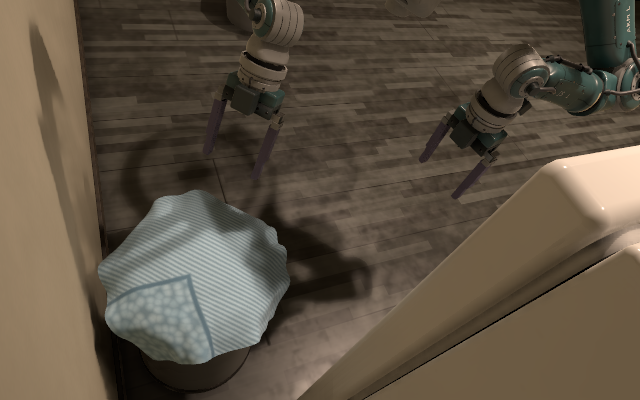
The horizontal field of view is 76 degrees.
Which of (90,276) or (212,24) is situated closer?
(90,276)

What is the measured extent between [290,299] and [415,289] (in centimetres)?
70.4

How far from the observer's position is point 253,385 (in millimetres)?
912

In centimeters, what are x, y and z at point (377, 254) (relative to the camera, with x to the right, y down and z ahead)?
(16.8, 15.9, 119.9)

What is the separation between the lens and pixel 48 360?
362 millimetres

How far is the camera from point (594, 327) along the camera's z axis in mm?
231

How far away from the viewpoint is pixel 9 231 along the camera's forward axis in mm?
317

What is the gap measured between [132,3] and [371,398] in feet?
5.509

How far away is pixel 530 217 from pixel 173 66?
143.4 centimetres

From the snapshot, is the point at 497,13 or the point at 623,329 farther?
the point at 497,13

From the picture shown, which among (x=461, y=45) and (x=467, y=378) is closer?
(x=467, y=378)

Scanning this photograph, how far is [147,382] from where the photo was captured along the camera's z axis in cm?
86.4

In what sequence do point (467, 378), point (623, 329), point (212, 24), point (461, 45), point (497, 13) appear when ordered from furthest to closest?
1. point (497, 13)
2. point (461, 45)
3. point (212, 24)
4. point (467, 378)
5. point (623, 329)

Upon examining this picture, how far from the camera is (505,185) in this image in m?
1.520

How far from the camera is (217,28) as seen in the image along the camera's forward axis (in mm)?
1634

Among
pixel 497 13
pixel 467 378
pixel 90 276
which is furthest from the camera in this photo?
pixel 497 13

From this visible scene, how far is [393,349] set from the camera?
0.438m

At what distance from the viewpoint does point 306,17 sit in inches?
72.69

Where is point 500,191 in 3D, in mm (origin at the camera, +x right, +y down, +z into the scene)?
(658, -31, 1494)

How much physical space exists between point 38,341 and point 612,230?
0.428 meters

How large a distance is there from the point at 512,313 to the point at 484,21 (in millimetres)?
2395

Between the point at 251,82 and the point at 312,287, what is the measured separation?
0.647 metres

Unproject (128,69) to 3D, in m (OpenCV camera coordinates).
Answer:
(-0.645, -0.439, 1.380)
